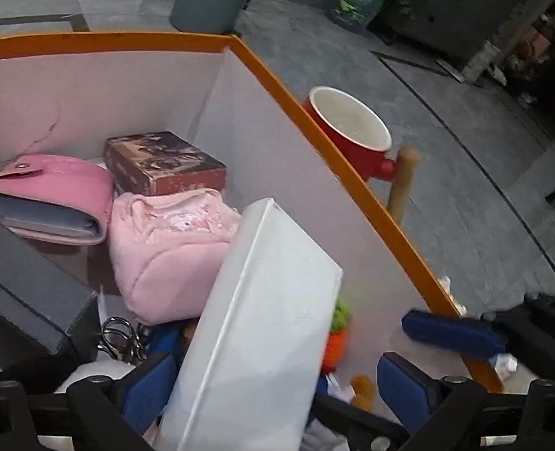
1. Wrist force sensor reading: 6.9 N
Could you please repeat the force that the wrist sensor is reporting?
The wrist sensor is reporting a force of 6.9 N.
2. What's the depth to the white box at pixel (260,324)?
0.4 ft
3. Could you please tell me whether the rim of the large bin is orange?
Yes, the rim of the large bin is orange.
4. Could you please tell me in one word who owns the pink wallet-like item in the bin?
Unknown
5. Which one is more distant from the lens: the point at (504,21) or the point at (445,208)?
the point at (504,21)
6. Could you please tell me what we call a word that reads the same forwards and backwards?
A word that reads the same forwards and backwards is called a palindrome.
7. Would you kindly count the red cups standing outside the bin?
There is one red cup outside the bin.
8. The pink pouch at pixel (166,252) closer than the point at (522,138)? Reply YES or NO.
YES
